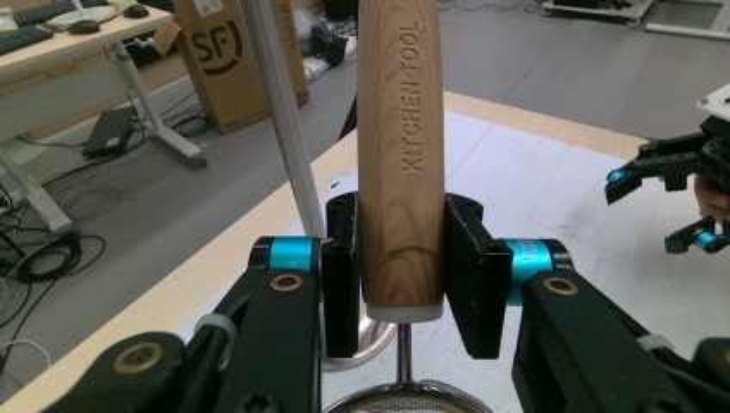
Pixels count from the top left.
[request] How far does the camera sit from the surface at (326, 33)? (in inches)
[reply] 89.1in
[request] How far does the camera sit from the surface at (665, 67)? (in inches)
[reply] 81.4in
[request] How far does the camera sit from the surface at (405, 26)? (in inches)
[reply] 3.6in
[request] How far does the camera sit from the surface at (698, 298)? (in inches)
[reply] 15.0in
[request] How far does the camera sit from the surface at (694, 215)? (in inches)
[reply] 18.1in
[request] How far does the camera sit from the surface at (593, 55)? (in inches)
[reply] 88.6in
